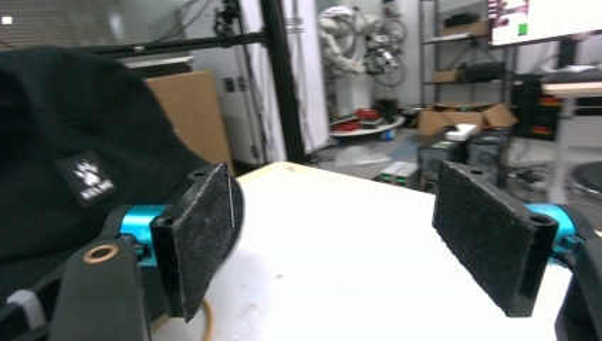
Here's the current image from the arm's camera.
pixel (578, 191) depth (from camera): 3 ft
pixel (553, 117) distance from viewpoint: 8 ft
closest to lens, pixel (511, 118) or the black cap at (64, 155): the black cap at (64, 155)
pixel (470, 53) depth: 10 ft
